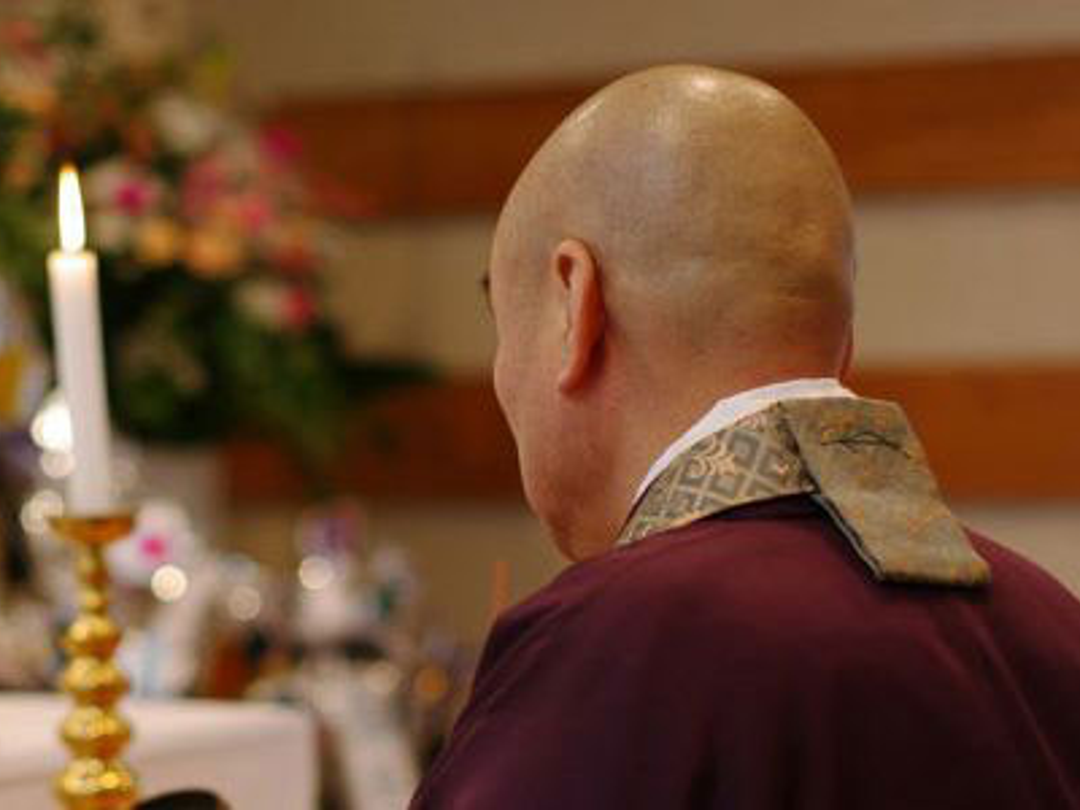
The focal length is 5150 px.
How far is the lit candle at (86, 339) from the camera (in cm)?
269.1
